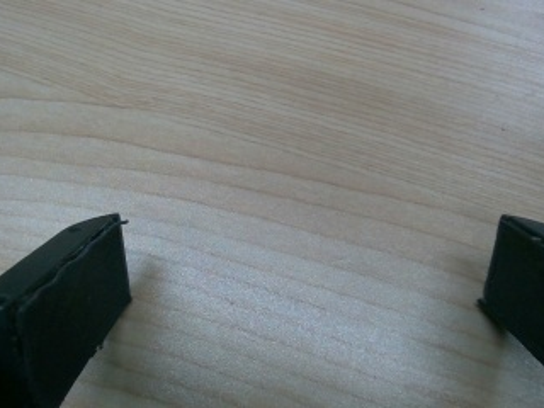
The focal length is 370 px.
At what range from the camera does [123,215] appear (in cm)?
10.7

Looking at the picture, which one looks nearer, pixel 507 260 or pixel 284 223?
pixel 507 260

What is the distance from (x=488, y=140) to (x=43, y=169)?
0.466 feet

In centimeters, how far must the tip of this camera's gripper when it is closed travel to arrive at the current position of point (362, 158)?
2.9

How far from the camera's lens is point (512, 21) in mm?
146

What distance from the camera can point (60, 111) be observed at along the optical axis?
124 millimetres

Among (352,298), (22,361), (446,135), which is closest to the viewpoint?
(22,361)

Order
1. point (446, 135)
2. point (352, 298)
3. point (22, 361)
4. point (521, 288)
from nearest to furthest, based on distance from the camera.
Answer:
1. point (22, 361)
2. point (521, 288)
3. point (352, 298)
4. point (446, 135)

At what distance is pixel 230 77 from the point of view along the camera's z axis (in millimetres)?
131

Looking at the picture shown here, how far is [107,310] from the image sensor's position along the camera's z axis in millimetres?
75

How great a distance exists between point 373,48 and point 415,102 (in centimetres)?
2.9

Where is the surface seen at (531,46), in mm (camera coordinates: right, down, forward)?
(99, -60, 139)

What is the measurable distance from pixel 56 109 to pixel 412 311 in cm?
12.8

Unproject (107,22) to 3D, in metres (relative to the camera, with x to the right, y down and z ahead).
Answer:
(-0.064, -0.071, 0.144)

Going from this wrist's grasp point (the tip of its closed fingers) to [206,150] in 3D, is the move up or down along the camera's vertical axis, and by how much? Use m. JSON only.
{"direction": "up", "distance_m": 0.023}

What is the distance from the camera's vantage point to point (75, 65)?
134 mm

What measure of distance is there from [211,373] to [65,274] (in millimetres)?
44

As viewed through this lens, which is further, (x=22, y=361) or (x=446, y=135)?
(x=446, y=135)

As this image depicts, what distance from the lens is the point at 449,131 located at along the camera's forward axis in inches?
4.77

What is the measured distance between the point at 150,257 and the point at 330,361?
0.054m

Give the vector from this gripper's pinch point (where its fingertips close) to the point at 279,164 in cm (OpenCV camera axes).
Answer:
(-0.7, -1.9, 0.3)

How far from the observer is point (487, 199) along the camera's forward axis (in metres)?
0.110

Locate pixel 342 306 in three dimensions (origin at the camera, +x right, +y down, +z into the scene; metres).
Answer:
(0.018, 0.027, 0.096)

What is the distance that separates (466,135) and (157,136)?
101mm

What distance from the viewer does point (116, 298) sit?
0.260 ft

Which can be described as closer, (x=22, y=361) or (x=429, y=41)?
(x=22, y=361)

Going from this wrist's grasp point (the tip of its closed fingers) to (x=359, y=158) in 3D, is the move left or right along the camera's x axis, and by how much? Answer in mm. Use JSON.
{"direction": "right", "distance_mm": 18}
